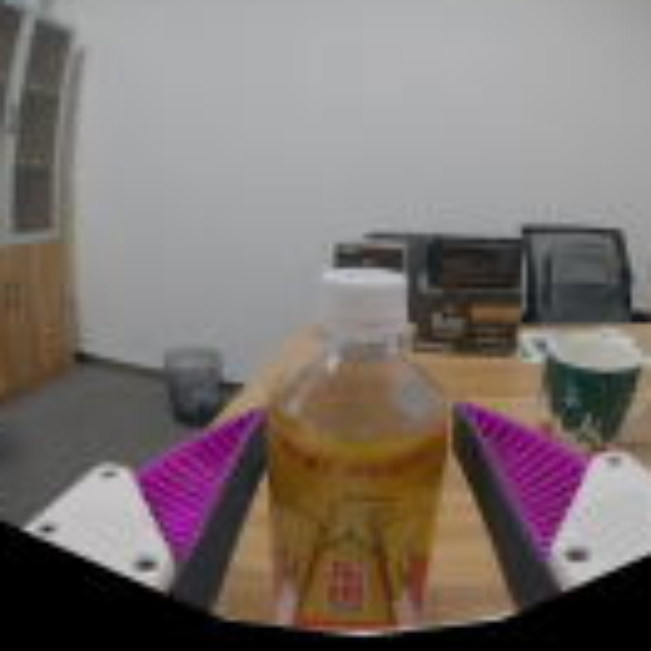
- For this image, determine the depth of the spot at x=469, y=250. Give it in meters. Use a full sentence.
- The spot at x=469, y=250 sits 0.55 metres from the camera.
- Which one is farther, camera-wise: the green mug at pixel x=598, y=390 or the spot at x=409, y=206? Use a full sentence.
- Of the green mug at pixel x=598, y=390 and the spot at x=409, y=206, the one sitting further away is the spot at x=409, y=206.
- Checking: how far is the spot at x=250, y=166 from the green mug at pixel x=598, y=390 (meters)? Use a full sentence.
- Taking depth into account, the spot at x=250, y=166 and the green mug at pixel x=598, y=390 are 1.74 metres apart.
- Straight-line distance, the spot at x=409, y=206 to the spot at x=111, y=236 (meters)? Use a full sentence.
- The real-world distance between the spot at x=409, y=206 and the spot at x=111, y=236 is approximately 1.45 metres.
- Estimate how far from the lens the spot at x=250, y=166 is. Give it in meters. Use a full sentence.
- As far as I can tell, the spot at x=250, y=166 is 1.76 metres from the camera.
